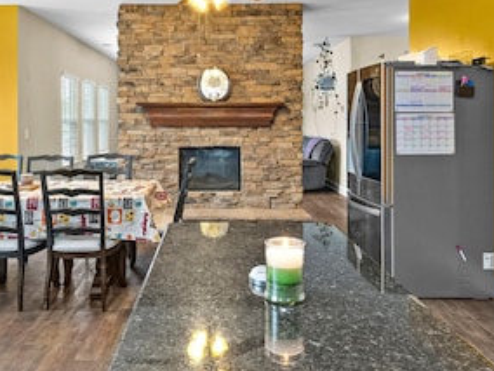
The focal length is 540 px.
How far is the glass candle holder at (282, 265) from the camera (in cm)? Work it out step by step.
Opposite edges: (284, 236), (284, 302)
True span ≈ 13.8 cm
Span in the image = 302 - 236 = 66 px
Distance from the camera = focal length × true span / span in the image = 540 × 13.8 / 66 = 112.9 cm
